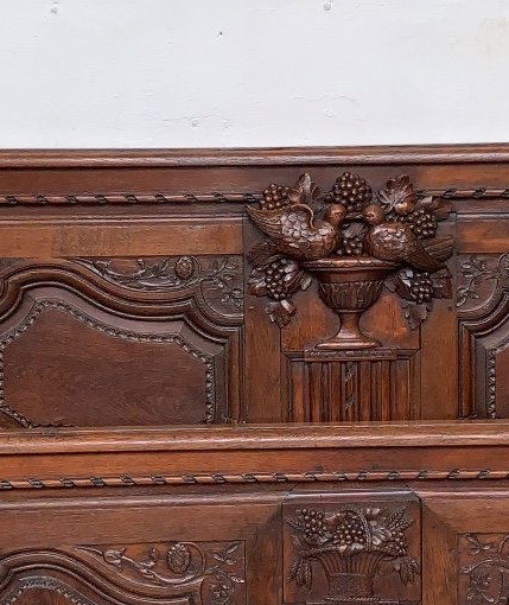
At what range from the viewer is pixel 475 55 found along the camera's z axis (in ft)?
6.83

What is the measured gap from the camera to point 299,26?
2.07 m

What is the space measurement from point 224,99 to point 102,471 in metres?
0.69

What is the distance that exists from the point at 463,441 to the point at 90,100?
87 cm

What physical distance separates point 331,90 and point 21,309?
66cm

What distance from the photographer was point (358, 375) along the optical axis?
6.65 feet

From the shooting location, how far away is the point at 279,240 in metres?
1.98

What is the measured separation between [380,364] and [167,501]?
44 cm

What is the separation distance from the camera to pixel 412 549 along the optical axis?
1.89 m

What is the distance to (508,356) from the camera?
2037 mm

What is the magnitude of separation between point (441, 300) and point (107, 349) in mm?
586

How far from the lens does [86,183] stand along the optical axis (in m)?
2.01

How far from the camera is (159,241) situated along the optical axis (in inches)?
79.4

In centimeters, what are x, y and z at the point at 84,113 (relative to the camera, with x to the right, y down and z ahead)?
(-30, -33, 207)

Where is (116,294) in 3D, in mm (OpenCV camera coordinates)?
(-236, -12, 2012)

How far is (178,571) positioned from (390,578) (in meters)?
0.35

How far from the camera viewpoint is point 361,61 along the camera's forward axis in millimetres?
2077

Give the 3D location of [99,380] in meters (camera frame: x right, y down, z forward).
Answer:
(-0.27, 0.14, 2.02)
